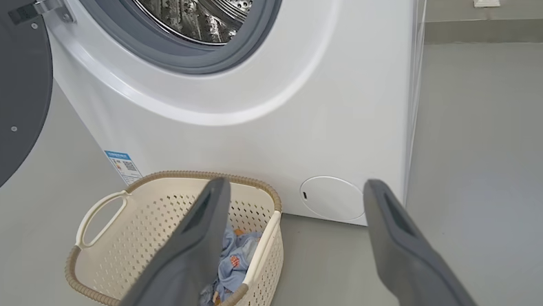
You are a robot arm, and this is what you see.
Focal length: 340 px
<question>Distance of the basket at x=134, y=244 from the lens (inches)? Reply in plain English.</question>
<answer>Depth: 22.5 inches.</answer>
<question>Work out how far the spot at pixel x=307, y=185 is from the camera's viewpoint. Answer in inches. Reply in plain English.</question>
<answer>Around 20.5 inches.</answer>
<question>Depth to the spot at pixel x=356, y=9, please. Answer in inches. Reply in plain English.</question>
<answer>Estimated at 12.5 inches.</answer>
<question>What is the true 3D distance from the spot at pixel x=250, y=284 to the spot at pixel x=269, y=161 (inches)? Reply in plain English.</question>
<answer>It's about 7.6 inches.</answer>
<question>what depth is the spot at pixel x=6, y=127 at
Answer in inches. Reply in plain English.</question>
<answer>About 18.1 inches from the camera.</answer>
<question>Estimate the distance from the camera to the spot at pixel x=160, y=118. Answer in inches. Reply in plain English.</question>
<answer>21.4 inches, roughly.</answer>
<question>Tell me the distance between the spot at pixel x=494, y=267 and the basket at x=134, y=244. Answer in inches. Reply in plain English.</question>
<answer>I get 21.4 inches.</answer>
